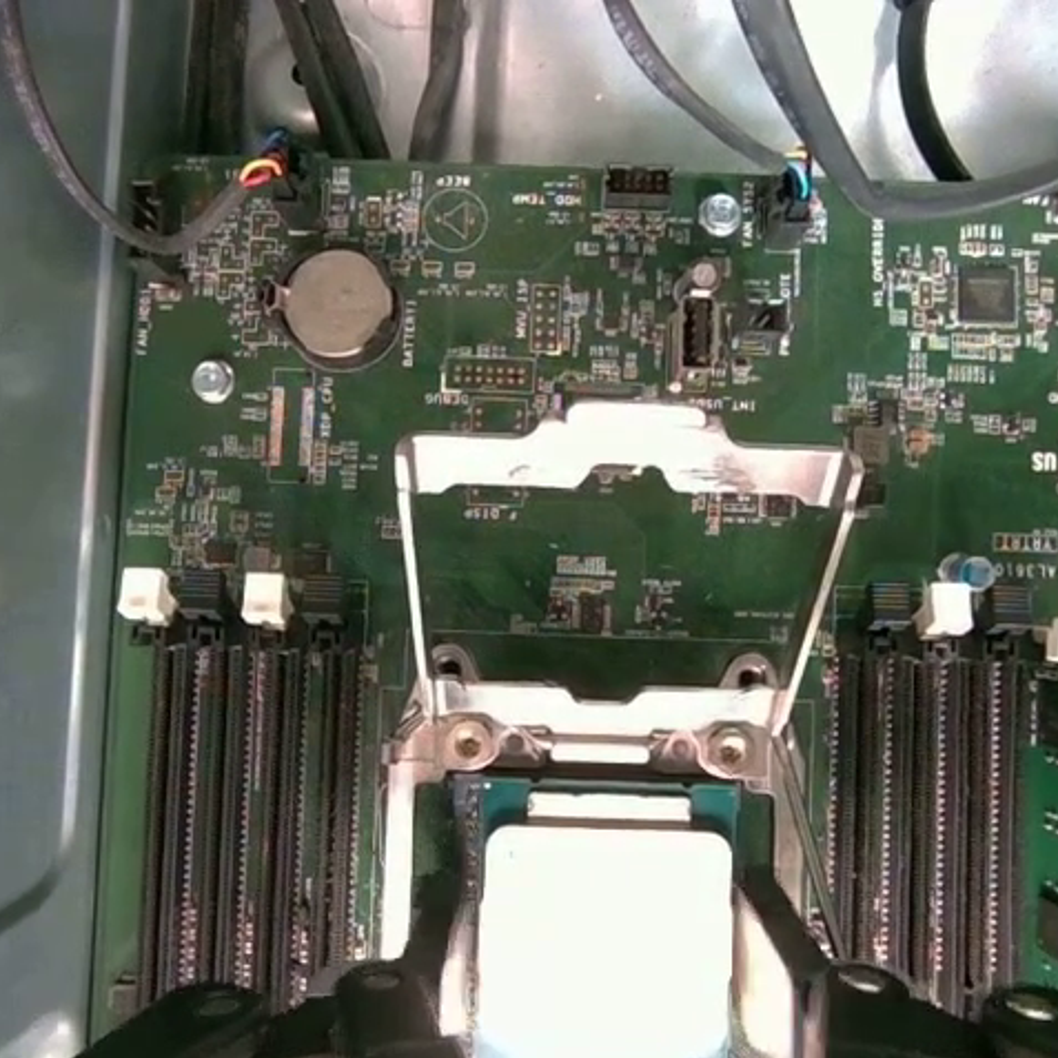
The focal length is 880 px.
width of the chip @ column 990, row 282?
A: 2.3 cm B: 4.8 cm C: 1.1 cm D: 9.9 cm
Answer: C
What's the spatial distance between the green motherboard @ column 1039, row 382 and the chip @ column 990, row 282?
A: 3.7 cm B: 2.1 cm
Answer: B
